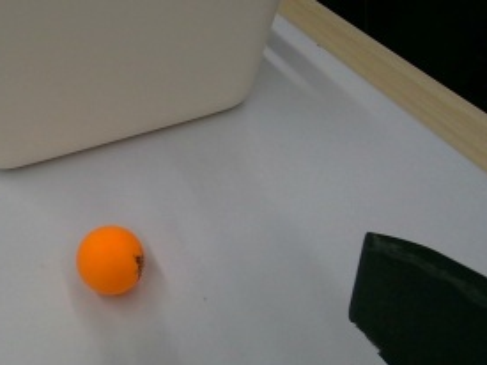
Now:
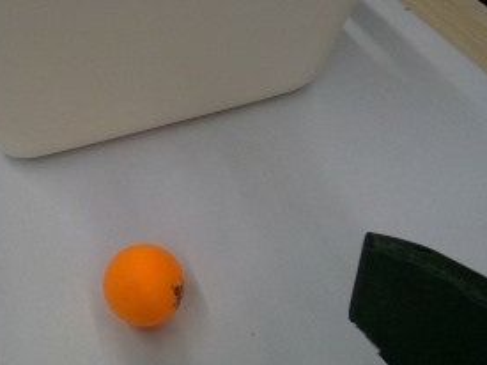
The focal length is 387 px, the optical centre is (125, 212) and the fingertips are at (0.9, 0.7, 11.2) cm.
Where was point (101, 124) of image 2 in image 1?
[70, 136]
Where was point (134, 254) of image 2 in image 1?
[101, 232]
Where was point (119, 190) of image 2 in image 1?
[87, 192]
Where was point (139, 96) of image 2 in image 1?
[100, 111]
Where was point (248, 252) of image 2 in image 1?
[199, 234]
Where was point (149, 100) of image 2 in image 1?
[109, 114]
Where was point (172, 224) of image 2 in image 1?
[134, 216]
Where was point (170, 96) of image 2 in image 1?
[127, 111]
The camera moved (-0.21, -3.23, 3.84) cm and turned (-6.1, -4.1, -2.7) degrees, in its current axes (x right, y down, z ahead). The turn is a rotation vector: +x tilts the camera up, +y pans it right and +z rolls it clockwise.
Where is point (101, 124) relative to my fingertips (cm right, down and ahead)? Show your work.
Match in image 1: (70, 136)
Lens distortion: small
Without the rotation = (70, 136) rotated by (6.1, 4.1, 2.7) degrees = (102, 91)
Shift in y = 91 - 124 = -33 px
Pixels from centre = 91 - 212 = -121 px
Depth = (focal length * move down - pixels from centre * move ahead) / shift = (387 * (-3.23) - (-121) * 3.84) / (-33) = (-1250.01 - (-464.64)) / (-33) = -785.37 / (-33) = 23.8 cm
Right of the camera = (x - centre x) * depth / focal length = (101 - 125) * 23.8 / 387 = -1.5 cm
Down from the camera = (y - centre y) * depth / focal length = (124 - 212) * 23.8 / 387 = -5.4 cm
Offset = (right, down, depth) - fingertips = (-1.5, -5.4, 23.8) - (0.9, 0.7, 11.2) = (-2.4, -6.1, 12.6) cm
Between the fingers? no
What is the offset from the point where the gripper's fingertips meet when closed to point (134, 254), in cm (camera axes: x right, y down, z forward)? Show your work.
Match in image 1: (101, 232)
Lens distortion: small
Without the rotation = (101, 232) rotated by (6.1, 4.1, 2.7) degrees = (129, 190)
Shift in y = 190 - 254 = -64 px
Pixels from centre = 190 - 212 = -22 px
Depth = (focal length * move down - pixels from centre * move ahead) / shift = (387 * (-3.23) - (-22) * 3.84) / (-64) = (-1250.01 - (-84.48)) / (-64) = -1165.53 / (-64) = 18.2 cm
Right of the camera = (x - centre x) * depth / focal length = (134 - 125) * 18.2 / 387 = 0.4 cm
Down from the camera = (y - centre y) * depth / focal length = (254 - 212) * 18.2 / 387 = 2.0 cm
Offset = (right, down, depth) - fingertips = (0.4, 2.0, 18.2) - (0.9, 0.7, 11.2) = (-0.5, 1.3, 7.0) cm
Between the fingers? no
